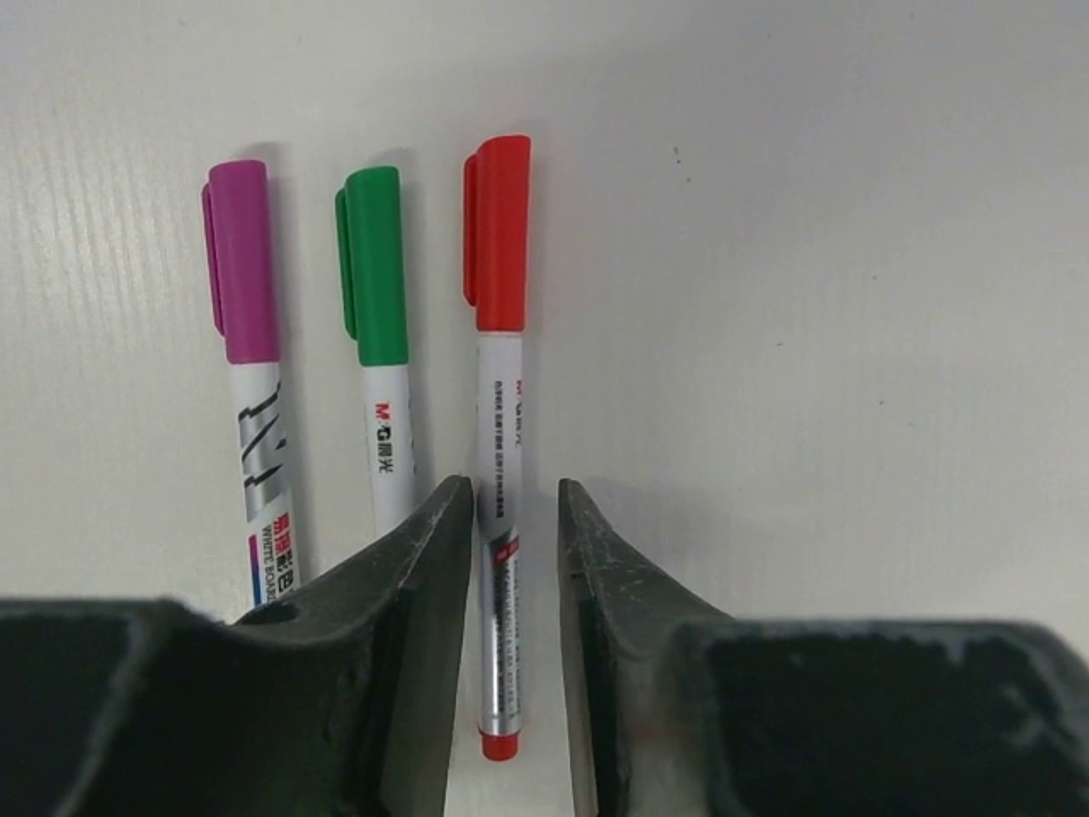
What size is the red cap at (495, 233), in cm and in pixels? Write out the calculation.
Real size ≈ 4.1 cm
Opposite edges: (492, 331), (498, 137)
Size in the image = √((498 − 492)² + (331 − 137)²) = 194 px
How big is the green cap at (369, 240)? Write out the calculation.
Real size ≈ 4.1 cm
Opposite edges: (366, 169), (376, 365)
Size in the image = √((376 − 366)² + (365 − 169)²) = 196 px
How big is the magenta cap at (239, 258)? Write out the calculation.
Real size ≈ 4.1 cm
Opposite edges: (233, 162), (247, 361)
Size in the image = √((247 − 233)² + (361 − 162)²) = 199 px
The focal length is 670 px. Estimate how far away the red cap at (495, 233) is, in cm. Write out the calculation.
Depth = focal length × real size ÷ size in the image = 670 × 4.1 ÷ 194 = 14.2 cm
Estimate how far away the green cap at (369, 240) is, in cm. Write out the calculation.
Depth = focal length × real size ÷ size in the image = 670 × 4.1 ÷ 196 = 14.0 cm
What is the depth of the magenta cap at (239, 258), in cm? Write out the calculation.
Depth = focal length × real size ÷ size in the image = 670 × 4.1 ÷ 199 = 13.8 cm
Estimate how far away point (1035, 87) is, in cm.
16.0
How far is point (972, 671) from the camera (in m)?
0.032
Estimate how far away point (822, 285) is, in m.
0.160
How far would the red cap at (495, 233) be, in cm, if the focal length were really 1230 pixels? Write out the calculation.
Depth = focal length × real size ÷ size in the image = 1230 × 4.1 ÷ 194 = 26.0 cm
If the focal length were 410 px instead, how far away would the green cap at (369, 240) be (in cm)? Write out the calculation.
Depth = focal length × real size ÷ size in the image = 410 × 4.1 ÷ 196 = 8.6 cm
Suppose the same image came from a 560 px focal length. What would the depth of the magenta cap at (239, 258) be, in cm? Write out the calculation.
Depth = focal length × real size ÷ size in the image = 560 × 4.1 ÷ 199 = 11.5 cm
